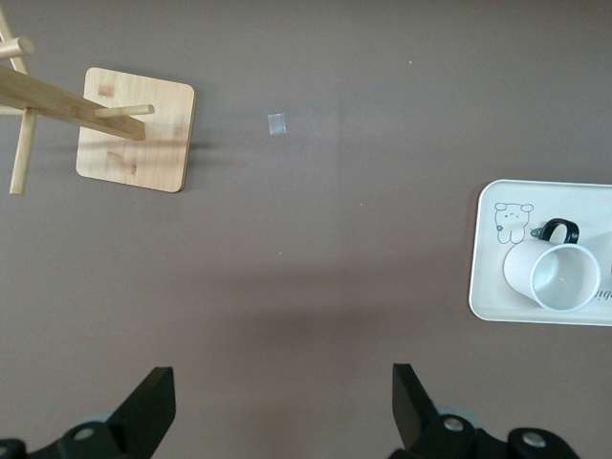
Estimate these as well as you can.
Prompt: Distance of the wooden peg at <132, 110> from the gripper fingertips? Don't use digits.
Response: fourteen inches

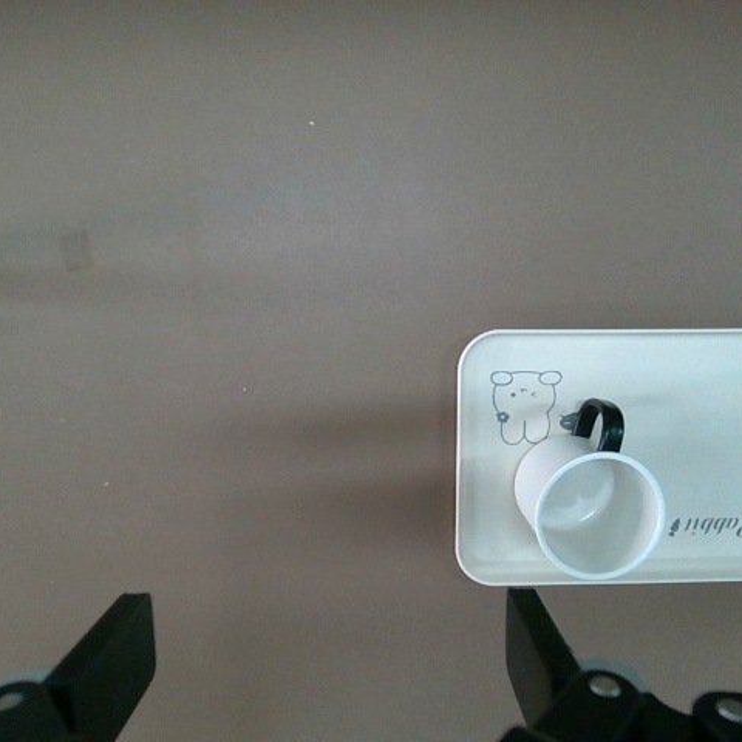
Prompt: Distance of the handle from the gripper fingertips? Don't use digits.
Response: thirteen inches

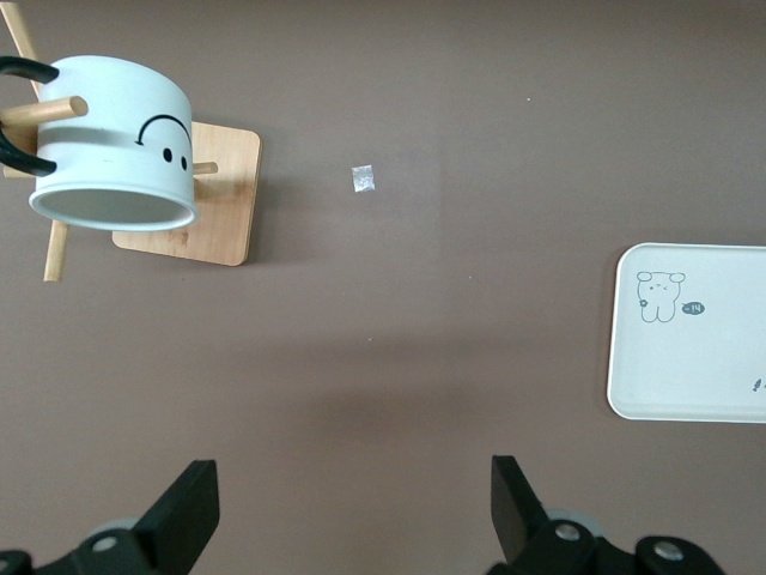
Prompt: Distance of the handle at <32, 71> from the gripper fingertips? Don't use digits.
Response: eleven inches

